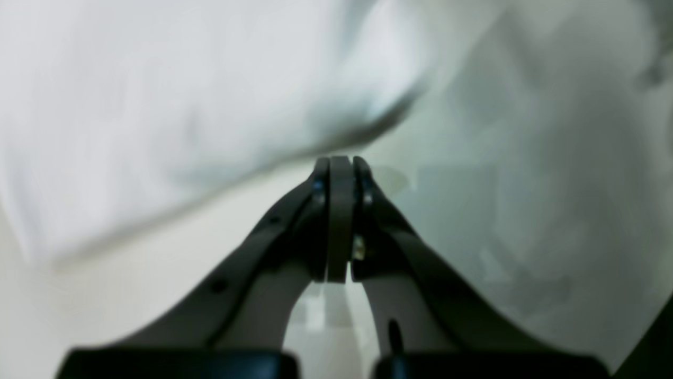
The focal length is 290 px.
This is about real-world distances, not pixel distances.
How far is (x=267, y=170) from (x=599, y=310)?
21.2 centimetres

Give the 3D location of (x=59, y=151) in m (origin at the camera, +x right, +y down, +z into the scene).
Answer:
(-0.129, -0.018, 0.135)

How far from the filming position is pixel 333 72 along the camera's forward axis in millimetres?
152

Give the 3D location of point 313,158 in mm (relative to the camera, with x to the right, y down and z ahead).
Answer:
(-12, -16, 150)

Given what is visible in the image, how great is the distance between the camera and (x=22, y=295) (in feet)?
0.43

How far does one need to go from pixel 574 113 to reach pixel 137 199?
24.9cm

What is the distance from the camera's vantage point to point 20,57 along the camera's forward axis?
13.5 centimetres

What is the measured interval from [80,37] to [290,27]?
100 millimetres

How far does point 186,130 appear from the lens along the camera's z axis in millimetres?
142

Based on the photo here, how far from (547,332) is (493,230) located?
6.7 cm

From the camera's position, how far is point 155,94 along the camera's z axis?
0.14 m

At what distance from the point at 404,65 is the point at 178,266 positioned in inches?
6.13

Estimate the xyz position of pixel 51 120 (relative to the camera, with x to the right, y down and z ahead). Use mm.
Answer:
(-133, -32, 135)

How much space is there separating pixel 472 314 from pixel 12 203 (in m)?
0.19

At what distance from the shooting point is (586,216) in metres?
0.17

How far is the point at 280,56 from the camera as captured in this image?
148mm

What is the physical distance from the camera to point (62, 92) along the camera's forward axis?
13.6 cm

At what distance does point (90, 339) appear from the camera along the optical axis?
0.13 meters
